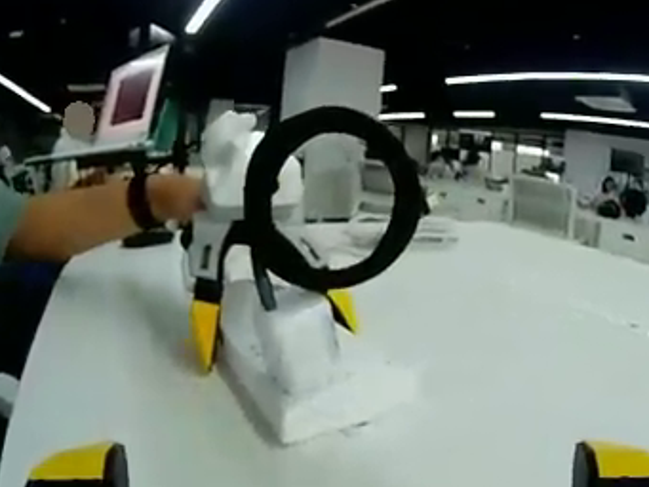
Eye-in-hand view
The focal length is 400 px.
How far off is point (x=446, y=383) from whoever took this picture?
28.3 centimetres
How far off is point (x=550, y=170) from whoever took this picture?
464.8 centimetres
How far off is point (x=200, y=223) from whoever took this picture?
33.1 centimetres
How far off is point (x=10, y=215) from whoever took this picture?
36.6 centimetres
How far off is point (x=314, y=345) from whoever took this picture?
20.3 centimetres
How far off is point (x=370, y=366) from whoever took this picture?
25.6 centimetres
